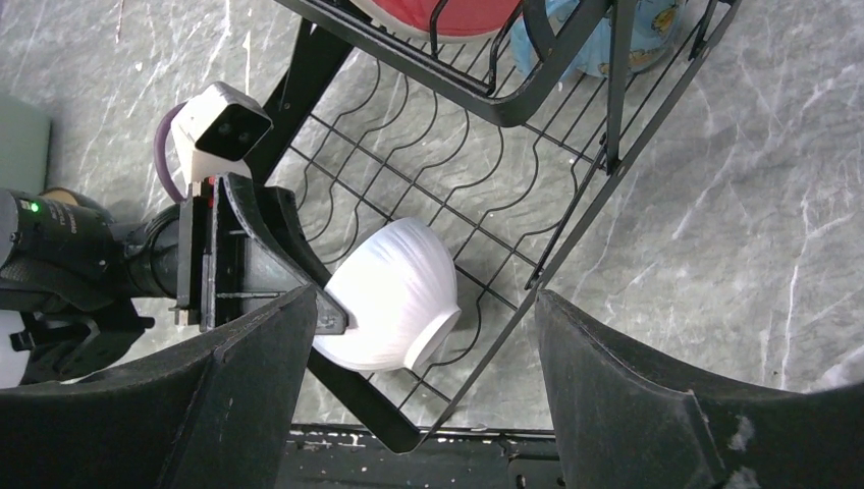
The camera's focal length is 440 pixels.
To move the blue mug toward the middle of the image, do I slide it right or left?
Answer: Left
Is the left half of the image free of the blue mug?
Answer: Yes
